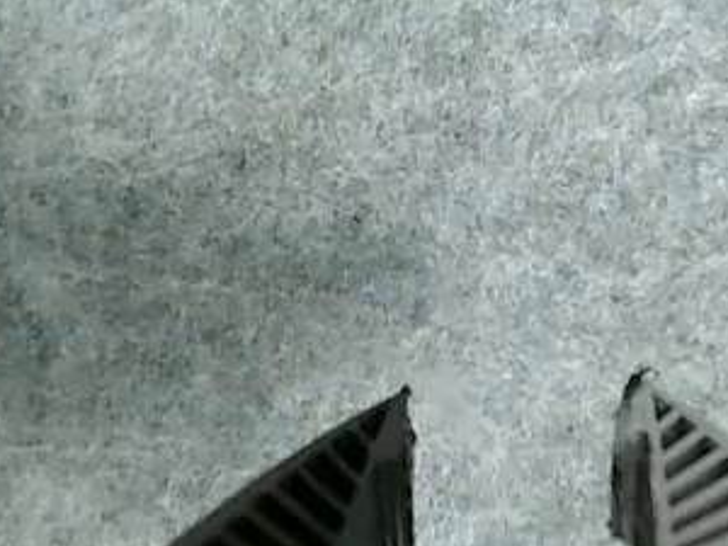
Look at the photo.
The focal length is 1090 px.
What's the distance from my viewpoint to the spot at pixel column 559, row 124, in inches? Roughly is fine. 7 inches
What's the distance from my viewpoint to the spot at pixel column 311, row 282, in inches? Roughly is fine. 7 inches
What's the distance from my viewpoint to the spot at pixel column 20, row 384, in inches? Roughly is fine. 7 inches
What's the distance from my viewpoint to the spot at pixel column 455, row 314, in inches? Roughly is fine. 7 inches
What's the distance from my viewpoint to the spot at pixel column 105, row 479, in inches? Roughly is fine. 7 inches
